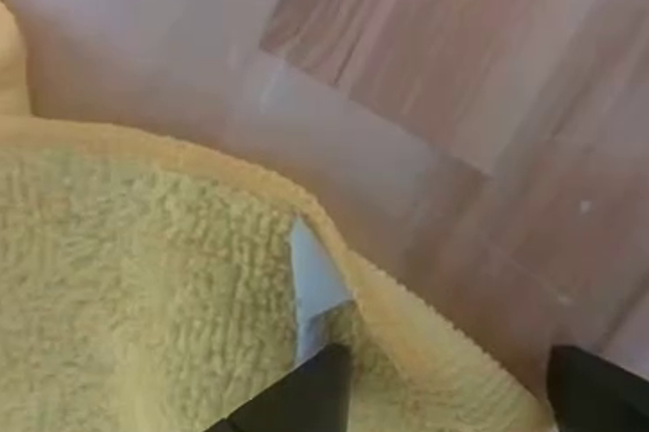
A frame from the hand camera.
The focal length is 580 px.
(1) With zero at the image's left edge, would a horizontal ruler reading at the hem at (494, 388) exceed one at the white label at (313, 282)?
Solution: yes
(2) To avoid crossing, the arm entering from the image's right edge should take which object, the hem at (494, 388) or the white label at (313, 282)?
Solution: the hem
